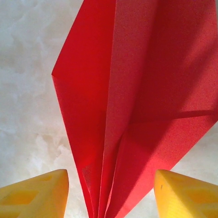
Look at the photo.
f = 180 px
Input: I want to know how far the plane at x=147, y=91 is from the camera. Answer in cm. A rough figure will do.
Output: 11 cm from the camera.
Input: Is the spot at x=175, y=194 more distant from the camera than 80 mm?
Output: no
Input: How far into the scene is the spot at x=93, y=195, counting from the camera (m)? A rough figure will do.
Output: The camera is 0.12 m from the spot at x=93, y=195.
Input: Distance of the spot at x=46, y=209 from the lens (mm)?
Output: That's 64 mm.
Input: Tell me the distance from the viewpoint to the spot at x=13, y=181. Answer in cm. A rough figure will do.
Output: 16 cm, roughly.
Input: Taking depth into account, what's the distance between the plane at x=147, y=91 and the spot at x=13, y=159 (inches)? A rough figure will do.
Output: Straight line: 5 in.
